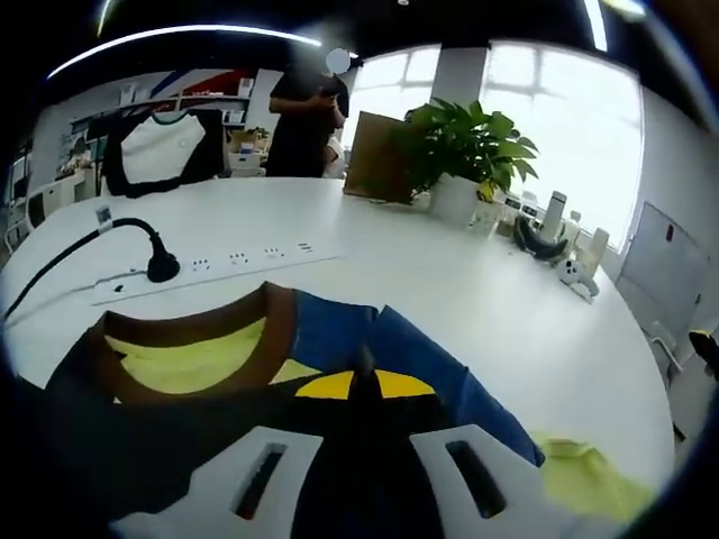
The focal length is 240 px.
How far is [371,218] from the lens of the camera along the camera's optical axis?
1.505 ft

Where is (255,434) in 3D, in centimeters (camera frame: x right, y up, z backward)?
(-3.4, -5.1, -5.2)

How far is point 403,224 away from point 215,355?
1.393 feet

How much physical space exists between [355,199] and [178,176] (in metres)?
0.57

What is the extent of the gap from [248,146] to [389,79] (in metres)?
2.23

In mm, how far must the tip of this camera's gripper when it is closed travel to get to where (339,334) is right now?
26

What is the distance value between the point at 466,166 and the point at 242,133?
2698 millimetres

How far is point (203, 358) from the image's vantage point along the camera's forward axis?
10.4 centimetres

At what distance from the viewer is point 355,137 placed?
597 mm

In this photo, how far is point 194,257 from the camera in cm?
20.3

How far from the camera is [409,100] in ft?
8.12

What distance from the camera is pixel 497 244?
53.2 cm

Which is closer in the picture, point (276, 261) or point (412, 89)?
point (276, 261)

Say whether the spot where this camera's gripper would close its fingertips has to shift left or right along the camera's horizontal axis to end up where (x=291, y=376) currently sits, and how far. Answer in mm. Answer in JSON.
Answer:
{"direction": "left", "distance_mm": 40}

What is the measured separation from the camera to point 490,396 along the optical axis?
11.1 centimetres

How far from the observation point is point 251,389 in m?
0.10

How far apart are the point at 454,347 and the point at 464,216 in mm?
500

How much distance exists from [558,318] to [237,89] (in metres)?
5.13

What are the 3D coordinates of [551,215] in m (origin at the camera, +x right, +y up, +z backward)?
(0.644, 0.182, -0.632)

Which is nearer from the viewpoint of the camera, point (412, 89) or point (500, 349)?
point (500, 349)

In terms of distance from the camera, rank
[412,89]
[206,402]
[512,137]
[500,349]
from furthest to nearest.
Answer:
[412,89], [512,137], [500,349], [206,402]

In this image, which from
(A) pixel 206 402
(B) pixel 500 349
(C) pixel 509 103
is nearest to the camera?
(A) pixel 206 402

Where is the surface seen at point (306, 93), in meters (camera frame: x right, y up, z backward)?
(-0.344, 0.967, -1.028)

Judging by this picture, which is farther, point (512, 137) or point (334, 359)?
point (512, 137)

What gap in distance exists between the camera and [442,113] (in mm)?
516

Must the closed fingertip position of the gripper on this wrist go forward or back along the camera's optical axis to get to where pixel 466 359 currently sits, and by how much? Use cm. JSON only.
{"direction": "forward", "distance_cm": 3.5}

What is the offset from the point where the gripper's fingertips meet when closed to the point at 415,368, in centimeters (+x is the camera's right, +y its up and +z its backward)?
(3.0, -0.9, -0.3)
